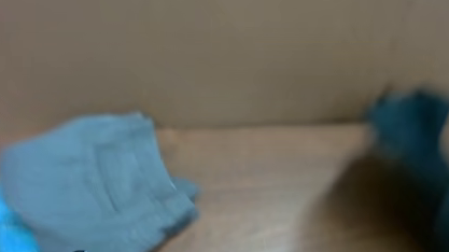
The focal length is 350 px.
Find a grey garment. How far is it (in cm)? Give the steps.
Location: (97, 199)
Endpoints: (32, 230), (156, 145)
Size in pixels = sqrt((156 - 32)^2 + (230 - 145)^2) = 150 px
True size ≈ 22.6 cm
Distance from the camera = focal length * true size / size in pixels = 350 * 22.6 / 150 = 52.7 cm
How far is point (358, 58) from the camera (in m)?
0.693
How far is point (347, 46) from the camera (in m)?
0.666
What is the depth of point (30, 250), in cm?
52.1
